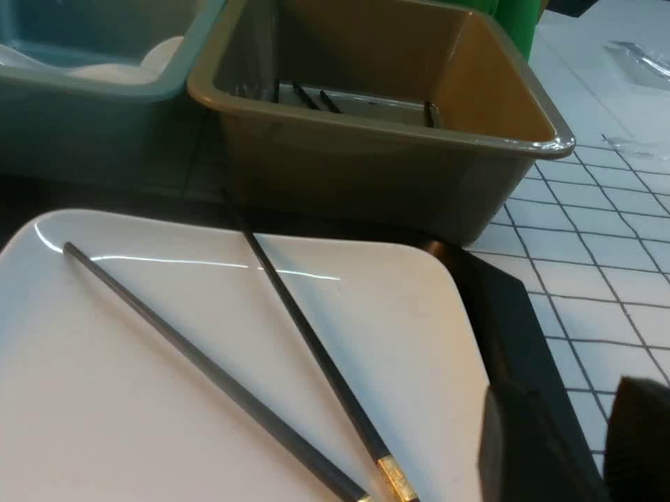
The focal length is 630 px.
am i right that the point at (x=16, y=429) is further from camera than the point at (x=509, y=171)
Nope
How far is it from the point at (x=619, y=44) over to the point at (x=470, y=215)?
Roughly 62.3 cm
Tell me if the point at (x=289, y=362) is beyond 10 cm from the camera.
Yep
